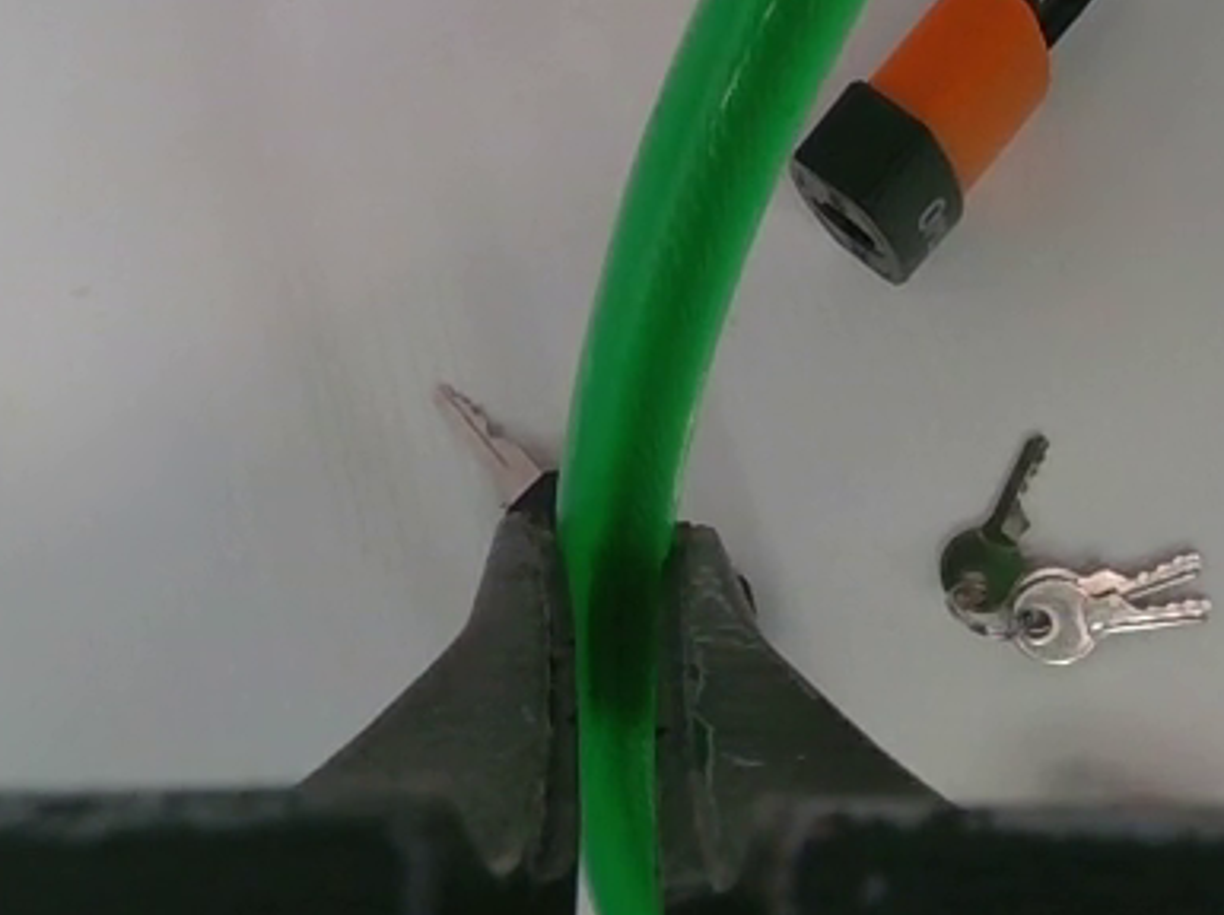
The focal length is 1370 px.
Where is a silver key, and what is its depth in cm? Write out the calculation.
Pixel: (1072, 608)
Edges: (1002, 620), (1204, 601)
Span in pixels = √((1204 - 1002)² + (620 - 601)²) = 203 px
Actual span ≈ 3.3 cm
Distance from the camera = focal length · actual span / span in pixels = 1370 · 3.3 / 203 = 22.3 cm
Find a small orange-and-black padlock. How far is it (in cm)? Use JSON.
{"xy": [894, 154], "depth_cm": 20.8}
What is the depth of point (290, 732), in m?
0.283
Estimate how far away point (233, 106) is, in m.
0.307
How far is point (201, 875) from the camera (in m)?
0.033
